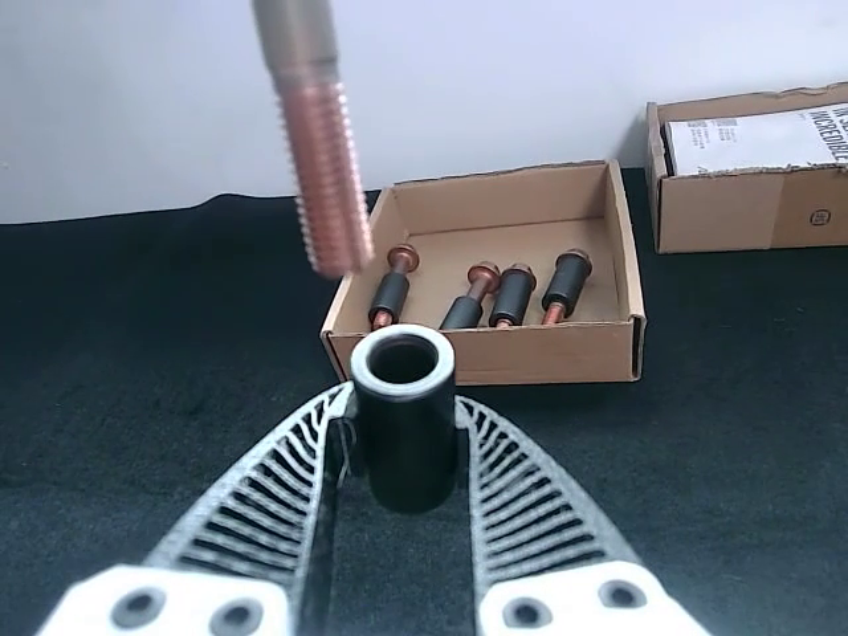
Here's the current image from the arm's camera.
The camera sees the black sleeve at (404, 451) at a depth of 120 millimeters.
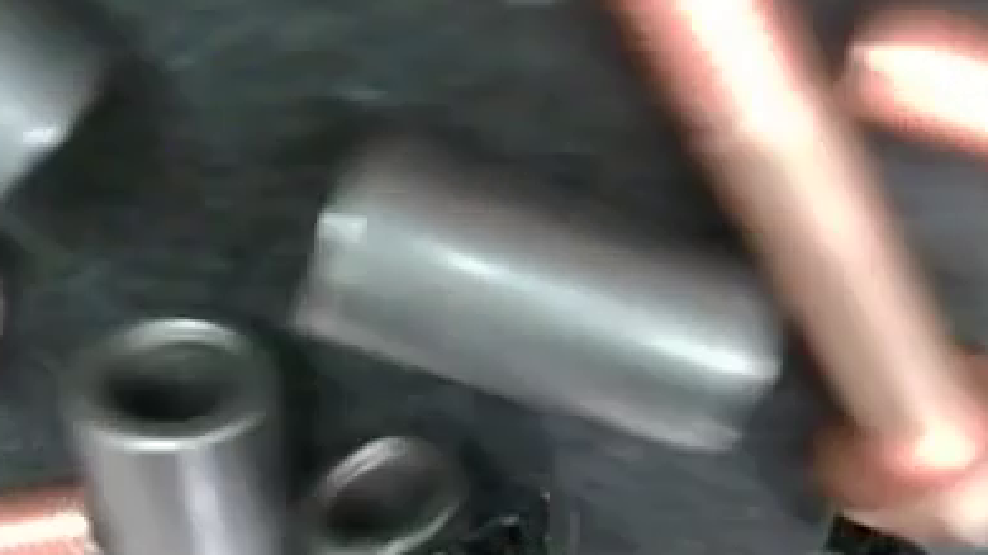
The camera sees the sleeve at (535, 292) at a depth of 88 millimeters.
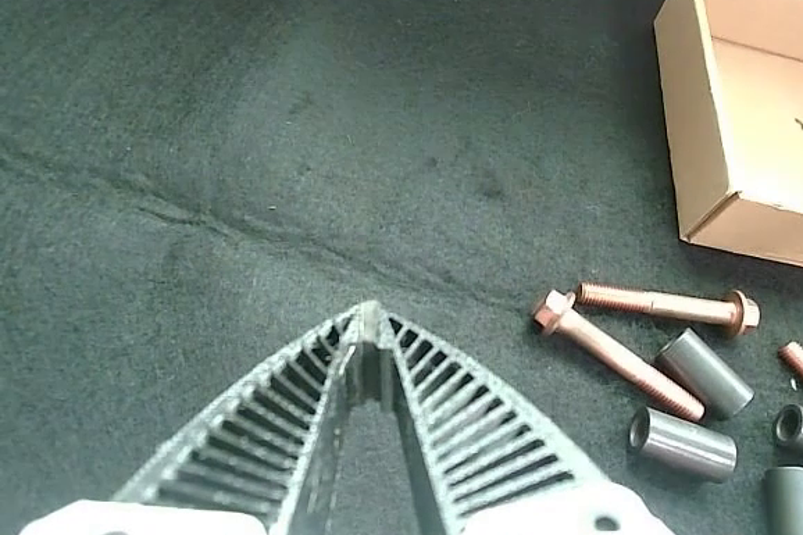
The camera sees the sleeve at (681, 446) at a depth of 218 millimeters.
